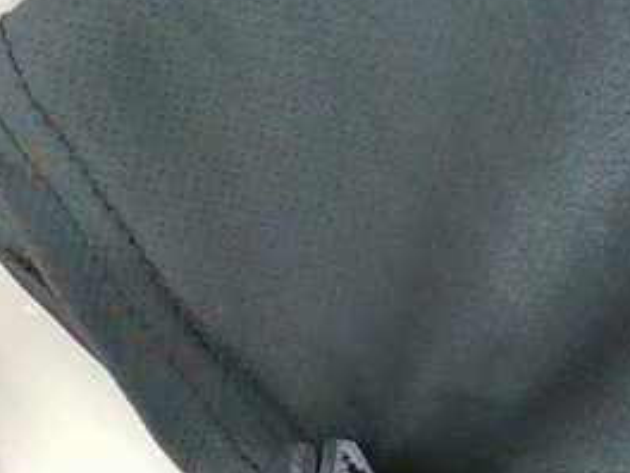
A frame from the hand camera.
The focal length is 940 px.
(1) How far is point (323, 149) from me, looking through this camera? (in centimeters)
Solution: Looks like 13.4 centimeters.
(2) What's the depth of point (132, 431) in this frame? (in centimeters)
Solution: Point (132, 431) sits about 16.2 centimeters away.
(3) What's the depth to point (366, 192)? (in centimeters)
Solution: Estimated at 13.4 centimeters.
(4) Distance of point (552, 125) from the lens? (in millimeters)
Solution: The camera is 122 millimeters from point (552, 125).
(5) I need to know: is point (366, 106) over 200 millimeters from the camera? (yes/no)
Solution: No.
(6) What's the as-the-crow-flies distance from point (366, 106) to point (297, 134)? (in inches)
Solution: Best guess: 0.4 inches.
